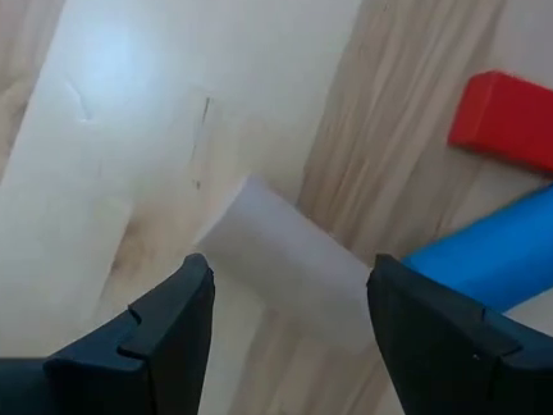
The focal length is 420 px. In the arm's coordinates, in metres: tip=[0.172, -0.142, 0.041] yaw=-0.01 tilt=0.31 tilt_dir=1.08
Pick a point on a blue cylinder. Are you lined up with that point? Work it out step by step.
Blue cylinder: pixel (516, 245)
Spot straight below the gripper: (271, 258)
Error right in the picture ≈ 0.076 m
Error up in the picture ≈ 0.004 m
Picture right, in the arm's axes = (cos(yaw), sin(yaw)) = (cos(-0.01), sin(-0.01)) = (1.000, -0.010)
Picture up, in the arm's axes = (-sin(yaw), cos(yaw)) = (0.010, 1.000)
Move = error right × picture right + error up × picture up = 0.076 × (1.000, -0.010) + 0.004 × (0.010, 1.000) = (0.076, 0.003) m
Goal = tip + move = (0.172, -0.142) + (0.076, 0.003) = (0.248, -0.139) m
Length of the move = √(0.076² + 0.003²) = 0.076 m
Lined up (within 0.02 m)? 0.076 ≥ 0.02, so no
